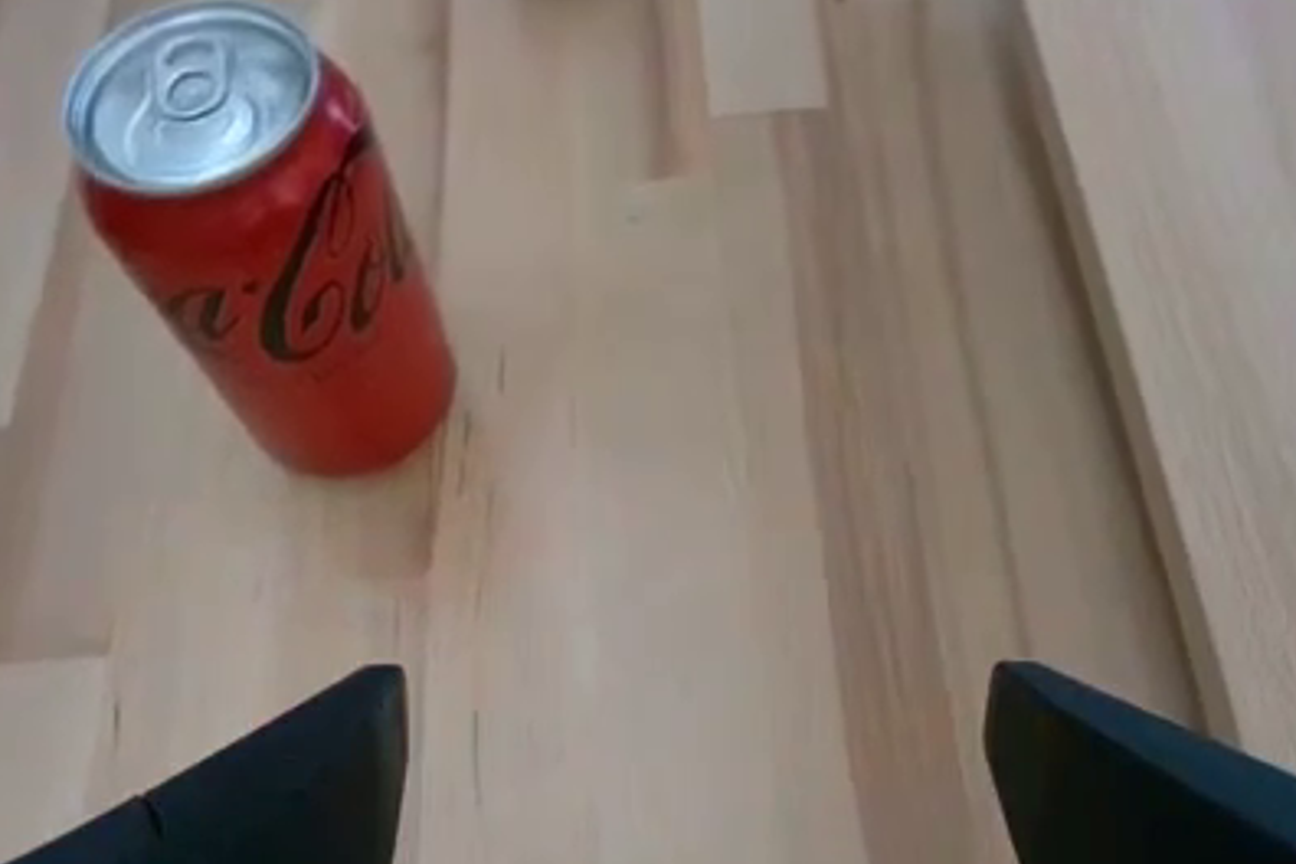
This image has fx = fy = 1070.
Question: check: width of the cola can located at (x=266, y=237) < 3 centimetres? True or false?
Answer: false

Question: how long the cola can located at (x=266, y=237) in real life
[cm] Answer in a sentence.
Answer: The true length of the cola can located at (x=266, y=237), not its pixel size, is 12.8 centimetres.

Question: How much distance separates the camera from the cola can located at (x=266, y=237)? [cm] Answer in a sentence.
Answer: From the lens, the cola can located at (x=266, y=237) is about 22.1 centimetres away.

